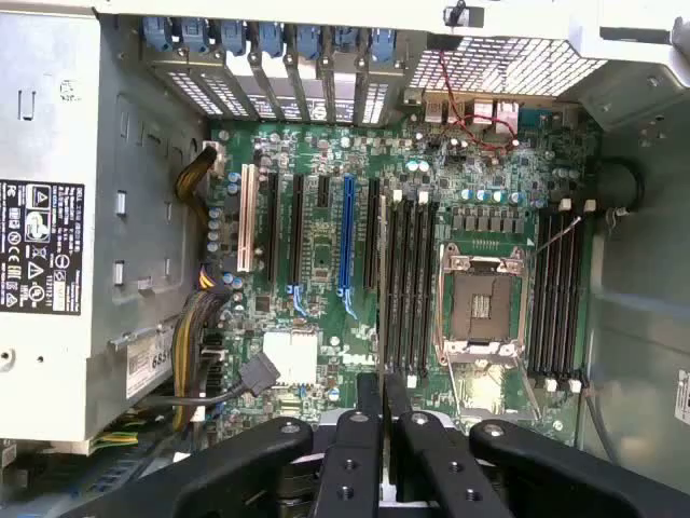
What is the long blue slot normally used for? Plugging in an expansion card
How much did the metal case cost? Can't tell from the photo
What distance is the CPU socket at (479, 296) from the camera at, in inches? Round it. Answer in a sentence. The camera's distance to the CPU socket at (479, 296) comes out to 14 inches.
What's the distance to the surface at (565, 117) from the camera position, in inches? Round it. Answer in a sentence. The distance between the lens and the surface at (565, 117) is 13 inches.
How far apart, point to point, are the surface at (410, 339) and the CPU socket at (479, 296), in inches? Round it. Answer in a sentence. The vector from the surface at (410, 339) to the CPU socket at (479, 296) has a length of 3 inches.
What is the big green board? A computer motherboard
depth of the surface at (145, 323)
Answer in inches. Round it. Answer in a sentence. The surface at (145, 323) is at a depth of 10 inches.
